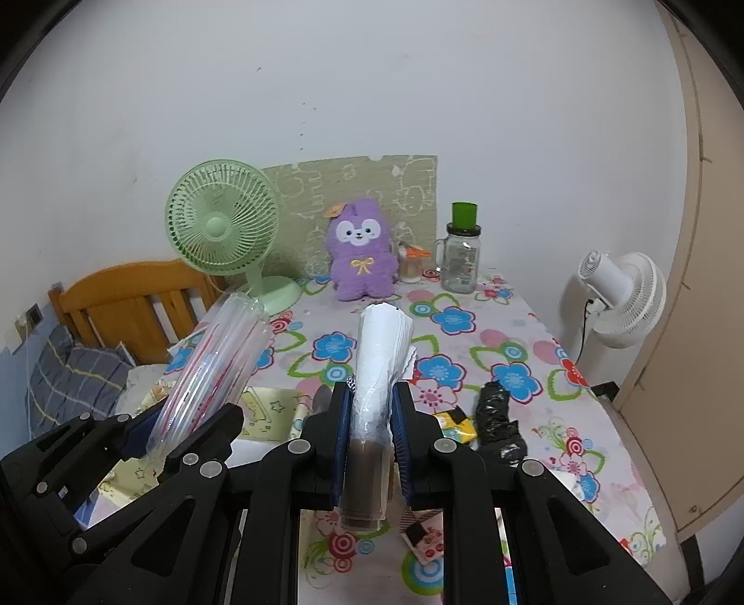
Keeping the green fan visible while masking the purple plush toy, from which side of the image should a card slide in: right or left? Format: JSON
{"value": "right"}
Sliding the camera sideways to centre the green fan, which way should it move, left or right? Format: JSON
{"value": "left"}
